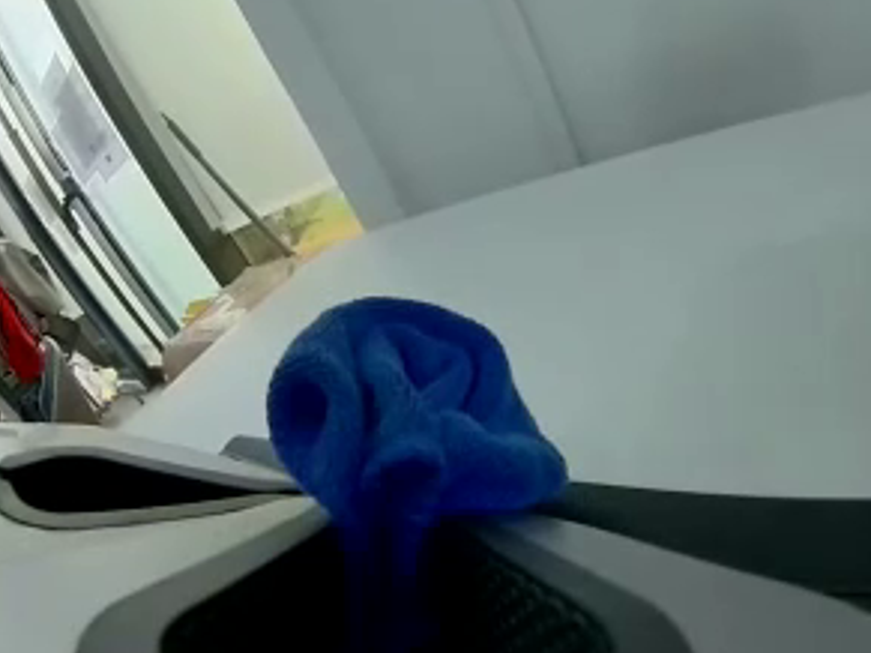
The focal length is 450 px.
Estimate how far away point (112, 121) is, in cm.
144.2
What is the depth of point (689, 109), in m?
0.469
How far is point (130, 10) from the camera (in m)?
1.193
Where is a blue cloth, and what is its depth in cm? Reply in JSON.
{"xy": [402, 423], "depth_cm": 9.5}
